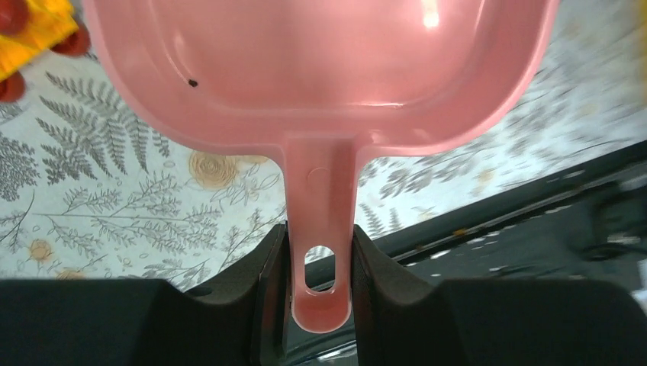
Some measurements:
Prompt: Range to the point at (201, 222), in cm? Answer in a sentence.
Response: Seen from the camera, the point at (201, 222) lies at a depth of 28.6 cm.

Prompt: Which one is less deep in the scene, the point at (491, 48) or the point at (210, 226)? Answer in a sentence.
Response: Of the point at (491, 48) and the point at (210, 226), the shallower in depth is the point at (491, 48).

Prompt: In this picture, how far from the camera is the point at (203, 257), in cm? Answer in a sentence.
Response: From where the picture was taken, the point at (203, 257) is about 29.5 cm away.

Prompt: Quick check: how far is the point at (33, 193) from the point at (388, 173), in cm? Answer in a sentence.
Response: The distance from the point at (33, 193) to the point at (388, 173) is 30.0 cm.

Prompt: Can you tell how far the point at (388, 173) is from the camera, in cm? Answer in a sentence.
Response: The depth of the point at (388, 173) is 28.2 cm.

Prompt: I want to know how far the point at (597, 166) is from the camera. I need it in cm. Answer in a sentence.
Response: The camera's distance to the point at (597, 166) comes out to 29.3 cm.

Prompt: In this picture, how far from the camera is the point at (33, 193), in cm? Answer in a sentence.
Response: The point at (33, 193) sits 27.2 cm from the camera.

